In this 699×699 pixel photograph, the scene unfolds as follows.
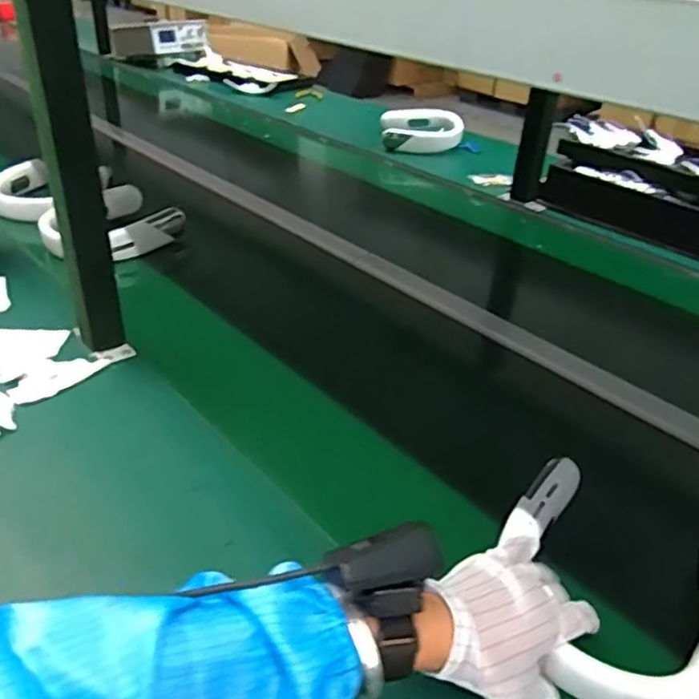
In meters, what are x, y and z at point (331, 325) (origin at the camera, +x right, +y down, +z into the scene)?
(-0.062, -0.084, 2.199)

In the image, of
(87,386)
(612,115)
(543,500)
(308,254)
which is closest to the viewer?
(543,500)

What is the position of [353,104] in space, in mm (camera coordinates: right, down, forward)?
(11, -770, 2019)

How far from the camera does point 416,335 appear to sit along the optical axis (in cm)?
214.6

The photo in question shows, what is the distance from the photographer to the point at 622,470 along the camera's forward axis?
167.8 cm

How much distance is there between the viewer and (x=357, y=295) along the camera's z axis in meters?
2.130

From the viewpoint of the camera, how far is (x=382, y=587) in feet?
1.227

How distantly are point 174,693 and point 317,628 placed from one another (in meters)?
0.081

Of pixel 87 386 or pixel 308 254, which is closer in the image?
pixel 87 386

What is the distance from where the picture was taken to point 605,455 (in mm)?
1737

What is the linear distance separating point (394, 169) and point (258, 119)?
51.7 cm

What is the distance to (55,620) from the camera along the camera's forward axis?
31.7 centimetres

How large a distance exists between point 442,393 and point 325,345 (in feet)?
1.437

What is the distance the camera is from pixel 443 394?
7.032ft

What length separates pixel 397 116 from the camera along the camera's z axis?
5.616 ft

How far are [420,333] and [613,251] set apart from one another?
38.84 inches

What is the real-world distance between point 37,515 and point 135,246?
55.7 centimetres

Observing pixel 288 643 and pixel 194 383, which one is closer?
pixel 288 643

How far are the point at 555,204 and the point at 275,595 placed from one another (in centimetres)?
114.6

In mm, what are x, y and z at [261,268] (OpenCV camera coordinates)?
(-286, -262, 2088)

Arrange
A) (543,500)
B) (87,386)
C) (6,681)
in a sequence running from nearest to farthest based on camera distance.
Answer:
(6,681)
(543,500)
(87,386)

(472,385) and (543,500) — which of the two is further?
(472,385)

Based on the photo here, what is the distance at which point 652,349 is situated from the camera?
1.710 metres
